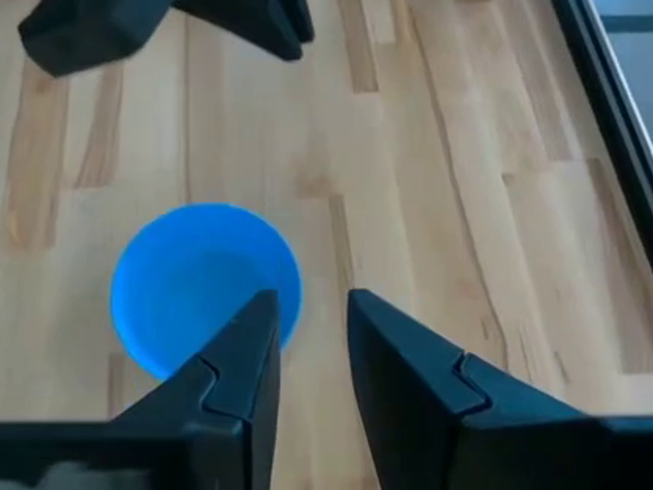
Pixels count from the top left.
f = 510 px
In this image, the depth of point x=335, y=382 is roughly 350 millimetres.
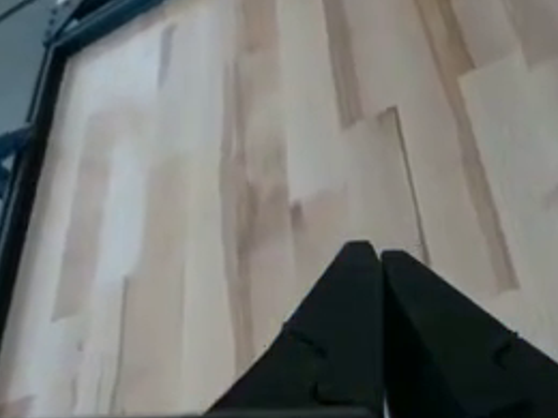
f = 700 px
In this image, the depth of point x=447, y=410 is roughly 70 millimetres.
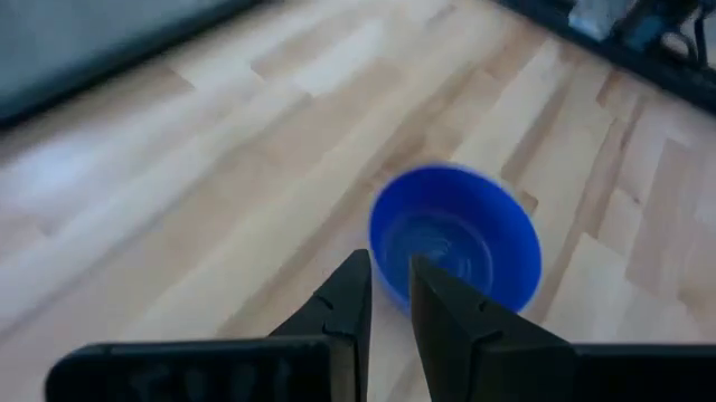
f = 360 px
In this image, the depth of point x=391, y=302 is roughly 256 millimetres.
